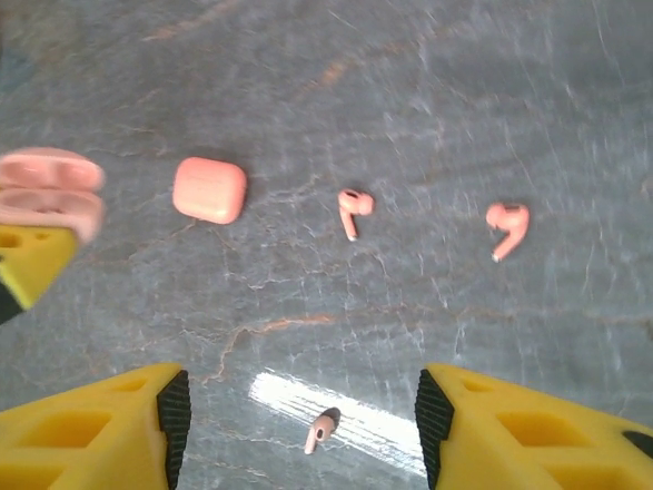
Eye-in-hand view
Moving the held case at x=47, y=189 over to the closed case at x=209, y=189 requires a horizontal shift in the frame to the right.
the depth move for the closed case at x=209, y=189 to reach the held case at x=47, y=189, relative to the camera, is closer
